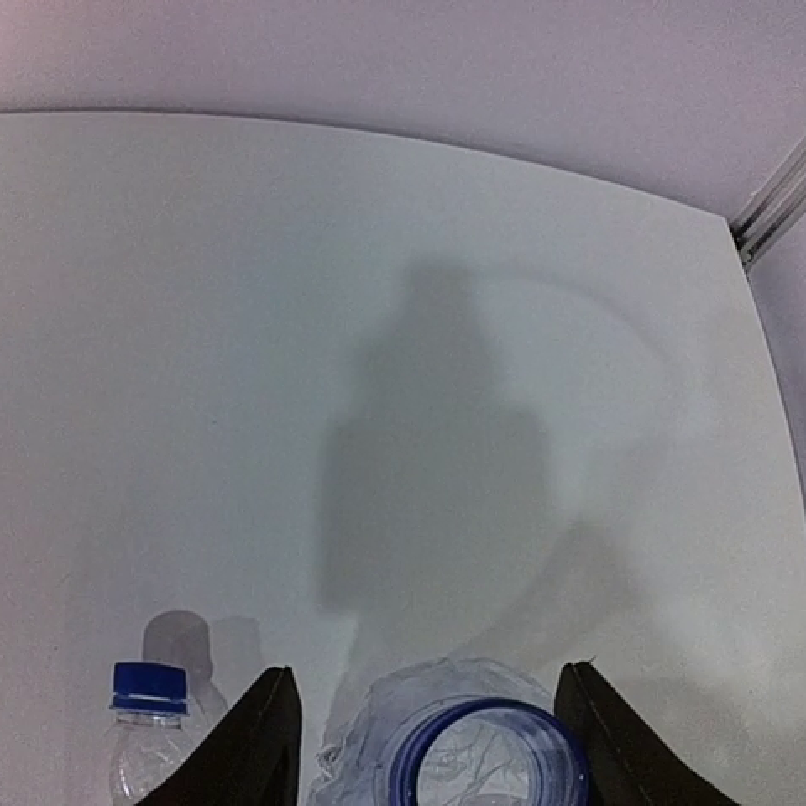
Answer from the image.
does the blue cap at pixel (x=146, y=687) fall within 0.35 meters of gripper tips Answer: Yep
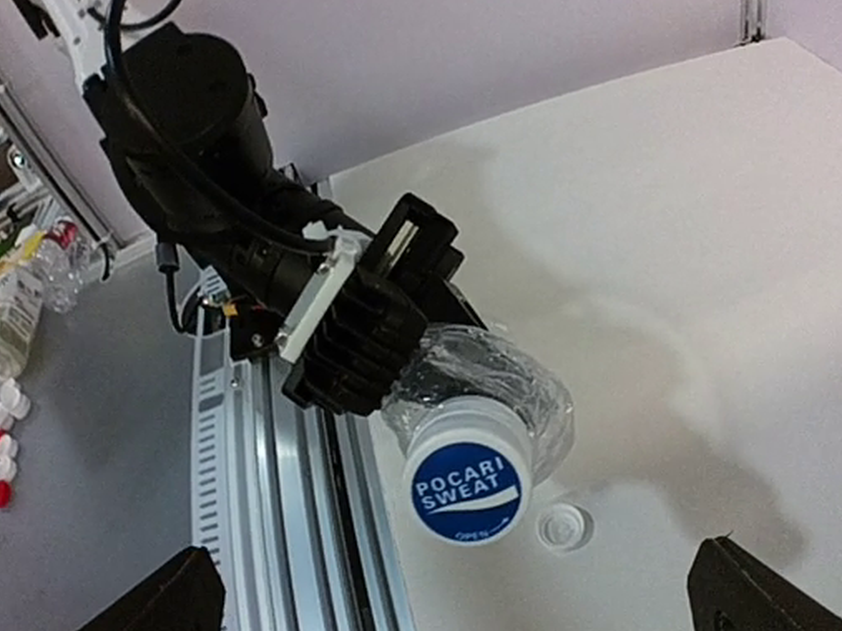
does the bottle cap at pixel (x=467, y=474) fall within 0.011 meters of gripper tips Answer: Nope
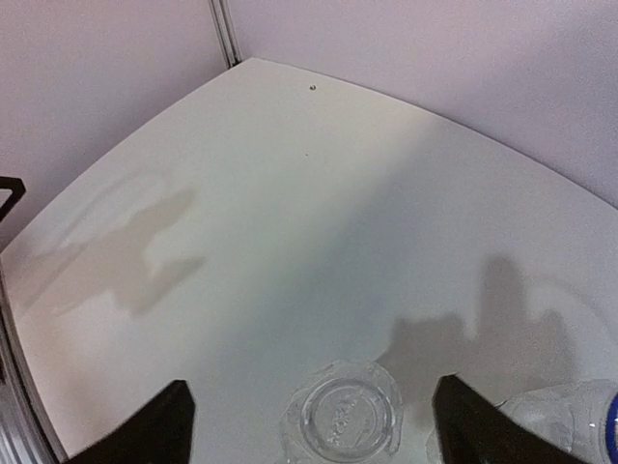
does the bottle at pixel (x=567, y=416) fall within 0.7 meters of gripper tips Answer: Yep
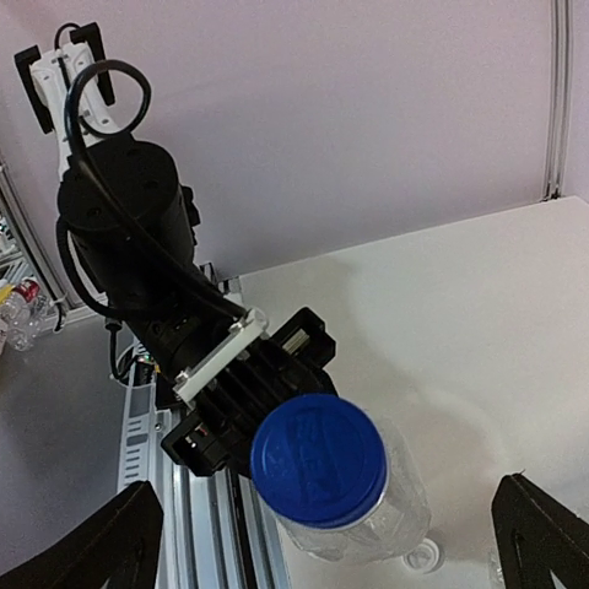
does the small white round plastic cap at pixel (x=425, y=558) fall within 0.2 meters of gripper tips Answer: Nope
